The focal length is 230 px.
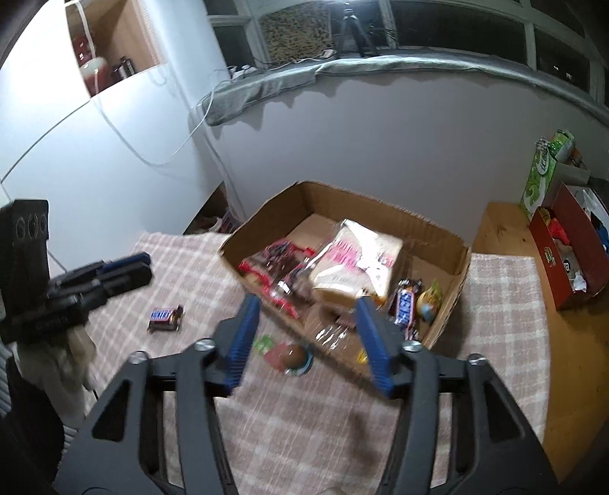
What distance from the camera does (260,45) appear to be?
93.2 cm

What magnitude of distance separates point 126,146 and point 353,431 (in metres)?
0.737

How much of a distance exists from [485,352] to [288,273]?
250mm

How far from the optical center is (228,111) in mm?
622

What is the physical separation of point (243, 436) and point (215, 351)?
0.651 feet

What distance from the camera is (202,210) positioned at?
3.049ft

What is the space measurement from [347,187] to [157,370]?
0.726m

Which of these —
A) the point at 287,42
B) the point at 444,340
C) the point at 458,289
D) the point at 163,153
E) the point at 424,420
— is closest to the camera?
the point at 424,420

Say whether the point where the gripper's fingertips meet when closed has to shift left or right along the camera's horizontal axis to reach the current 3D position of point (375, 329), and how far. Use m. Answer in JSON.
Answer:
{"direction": "right", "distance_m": 0.027}

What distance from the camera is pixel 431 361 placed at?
6.3 centimetres

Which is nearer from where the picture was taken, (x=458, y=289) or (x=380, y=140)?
(x=458, y=289)

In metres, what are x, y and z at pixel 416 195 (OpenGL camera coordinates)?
(0.353, 0.142, -0.677)

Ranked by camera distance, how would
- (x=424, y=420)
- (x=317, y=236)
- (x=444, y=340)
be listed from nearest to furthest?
(x=424, y=420), (x=444, y=340), (x=317, y=236)

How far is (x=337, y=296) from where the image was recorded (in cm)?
21.0

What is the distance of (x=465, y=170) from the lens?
0.557 metres

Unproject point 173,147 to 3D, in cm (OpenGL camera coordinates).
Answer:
(-41.4, 29.3, -61.1)

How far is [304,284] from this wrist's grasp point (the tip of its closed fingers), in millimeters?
127

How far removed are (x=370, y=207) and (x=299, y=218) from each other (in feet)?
0.400

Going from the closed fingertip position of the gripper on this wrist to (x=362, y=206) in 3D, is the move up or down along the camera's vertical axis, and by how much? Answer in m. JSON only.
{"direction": "up", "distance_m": 0.081}

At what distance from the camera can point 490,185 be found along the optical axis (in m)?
0.555

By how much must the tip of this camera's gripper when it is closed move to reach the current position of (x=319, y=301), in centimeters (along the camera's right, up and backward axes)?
(1.2, -2.3, -9.4)

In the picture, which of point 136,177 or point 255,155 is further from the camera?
point 255,155

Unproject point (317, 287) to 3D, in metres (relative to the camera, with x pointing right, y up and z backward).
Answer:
(0.011, -0.044, -0.218)

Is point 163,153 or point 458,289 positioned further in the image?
point 163,153

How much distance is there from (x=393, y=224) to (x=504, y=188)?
24.31 inches

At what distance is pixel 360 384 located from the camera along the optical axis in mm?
196

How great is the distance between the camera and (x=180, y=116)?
0.609 m
